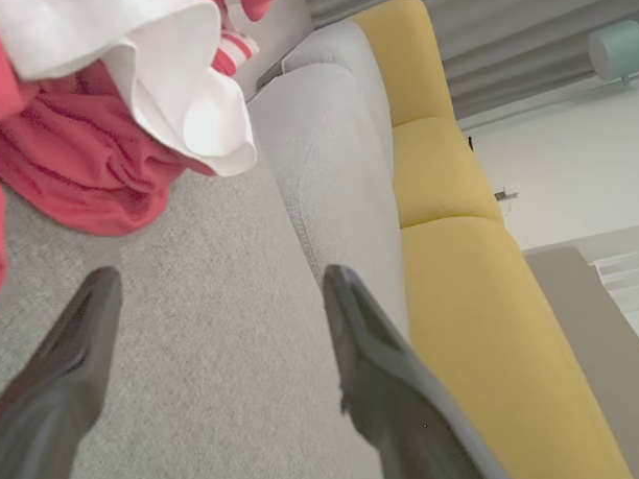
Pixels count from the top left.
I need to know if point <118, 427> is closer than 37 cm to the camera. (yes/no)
yes
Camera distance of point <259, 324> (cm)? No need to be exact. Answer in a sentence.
The range from the camera to point <259, 324> is 28 cm.
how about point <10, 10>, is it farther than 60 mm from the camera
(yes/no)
yes
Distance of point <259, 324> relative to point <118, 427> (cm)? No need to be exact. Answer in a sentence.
As the crow flies, point <118, 427> to point <259, 324> is 13 cm.
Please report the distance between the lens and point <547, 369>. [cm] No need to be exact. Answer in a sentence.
Point <547, 369> appears at a camera distance of 109 cm.
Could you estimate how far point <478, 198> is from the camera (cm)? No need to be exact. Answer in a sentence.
Point <478, 198> appears at a camera distance of 188 cm.
